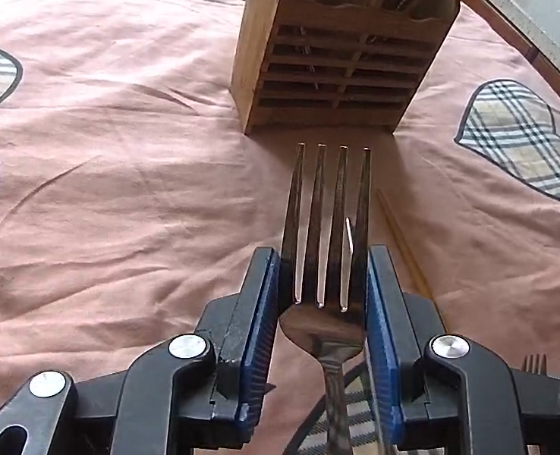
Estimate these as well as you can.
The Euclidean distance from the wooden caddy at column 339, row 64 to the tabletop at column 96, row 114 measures 18.2 cm.
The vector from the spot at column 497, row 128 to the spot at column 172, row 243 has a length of 36.2 cm.
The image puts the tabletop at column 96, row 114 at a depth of 31.6 cm.
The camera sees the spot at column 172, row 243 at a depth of 27.2 cm.
